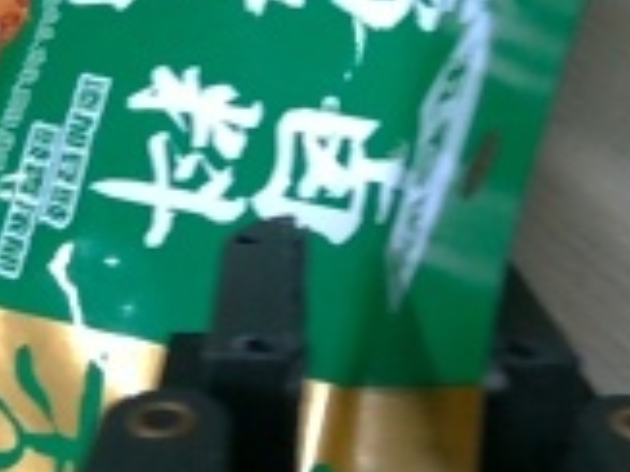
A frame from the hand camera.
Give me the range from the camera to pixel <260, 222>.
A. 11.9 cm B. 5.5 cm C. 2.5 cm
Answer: A
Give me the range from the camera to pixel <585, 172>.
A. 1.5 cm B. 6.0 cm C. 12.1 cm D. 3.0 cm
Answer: C
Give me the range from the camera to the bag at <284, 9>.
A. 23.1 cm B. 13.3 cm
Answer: B
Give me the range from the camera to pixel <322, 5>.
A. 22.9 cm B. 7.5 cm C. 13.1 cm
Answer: C
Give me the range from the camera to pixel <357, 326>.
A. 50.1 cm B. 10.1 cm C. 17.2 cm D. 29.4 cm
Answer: B
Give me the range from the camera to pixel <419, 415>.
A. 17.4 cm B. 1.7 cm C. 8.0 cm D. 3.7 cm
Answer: C
